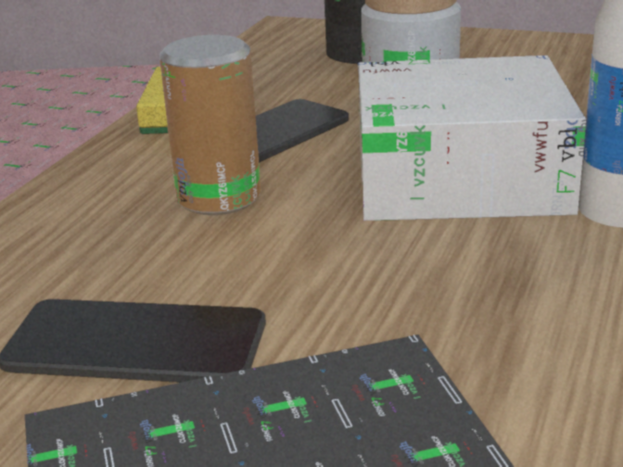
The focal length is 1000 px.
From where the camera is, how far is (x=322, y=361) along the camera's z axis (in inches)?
21.96

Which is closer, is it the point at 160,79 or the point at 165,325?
the point at 165,325

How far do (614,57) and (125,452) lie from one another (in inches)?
15.78

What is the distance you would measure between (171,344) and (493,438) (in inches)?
7.76

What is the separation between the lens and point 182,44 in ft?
2.384

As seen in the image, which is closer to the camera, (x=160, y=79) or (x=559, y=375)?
(x=559, y=375)

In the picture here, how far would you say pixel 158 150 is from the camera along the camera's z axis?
0.867 metres

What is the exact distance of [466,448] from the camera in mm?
489

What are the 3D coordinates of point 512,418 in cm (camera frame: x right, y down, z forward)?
(10.5, 9.7, 52.4)

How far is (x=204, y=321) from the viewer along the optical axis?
604 mm

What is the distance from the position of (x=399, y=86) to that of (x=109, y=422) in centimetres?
36.8

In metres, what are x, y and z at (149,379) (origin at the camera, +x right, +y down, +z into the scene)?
(-0.092, 0.083, 0.563)

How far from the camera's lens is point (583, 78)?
3.216ft

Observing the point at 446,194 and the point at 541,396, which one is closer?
the point at 541,396

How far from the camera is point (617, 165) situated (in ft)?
2.251

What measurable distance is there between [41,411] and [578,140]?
40.3 cm

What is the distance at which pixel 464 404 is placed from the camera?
51.9 centimetres
